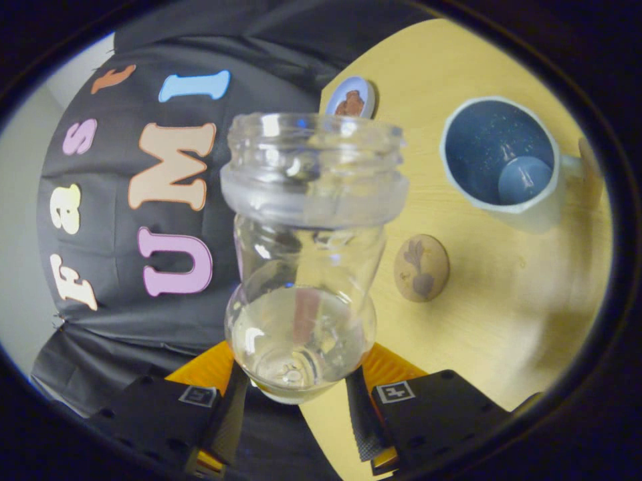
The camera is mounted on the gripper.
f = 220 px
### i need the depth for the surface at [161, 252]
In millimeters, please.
About 592mm.

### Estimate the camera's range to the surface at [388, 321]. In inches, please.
About 9.9in.

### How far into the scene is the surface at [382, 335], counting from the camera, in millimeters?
About 255mm.

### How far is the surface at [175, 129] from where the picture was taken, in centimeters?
About 50.9cm.

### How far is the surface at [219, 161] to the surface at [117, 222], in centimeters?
About 44.4cm.

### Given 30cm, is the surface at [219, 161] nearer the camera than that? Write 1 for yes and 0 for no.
0

